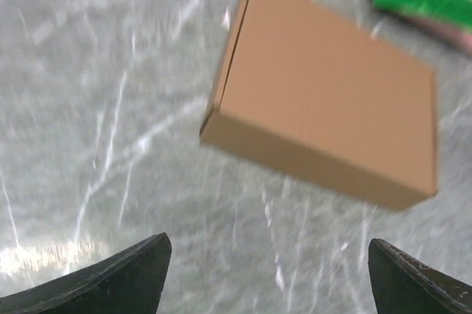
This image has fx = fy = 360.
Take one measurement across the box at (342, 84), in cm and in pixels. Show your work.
True size ≈ 18.7 cm
Edges: (310, 181), (360, 31)
Size in pixels = sqrt((360 - 310)^2 + (181 - 31)^2) = 158 px
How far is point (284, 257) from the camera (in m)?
0.364
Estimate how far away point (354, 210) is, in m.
0.419
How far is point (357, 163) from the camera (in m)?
0.357
